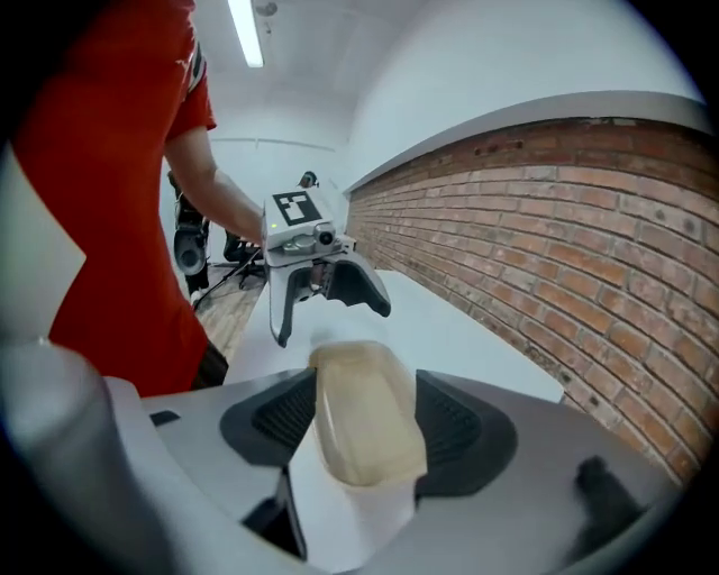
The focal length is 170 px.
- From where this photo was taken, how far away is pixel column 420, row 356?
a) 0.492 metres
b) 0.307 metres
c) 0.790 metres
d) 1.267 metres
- b) 0.307 metres
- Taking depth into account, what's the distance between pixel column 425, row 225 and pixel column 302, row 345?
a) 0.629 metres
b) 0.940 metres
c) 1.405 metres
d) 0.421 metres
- b) 0.940 metres
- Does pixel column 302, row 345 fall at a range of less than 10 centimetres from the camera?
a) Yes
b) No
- b) No
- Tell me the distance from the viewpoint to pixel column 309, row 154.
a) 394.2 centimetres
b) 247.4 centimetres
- b) 247.4 centimetres
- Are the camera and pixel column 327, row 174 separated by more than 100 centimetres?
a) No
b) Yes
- b) Yes
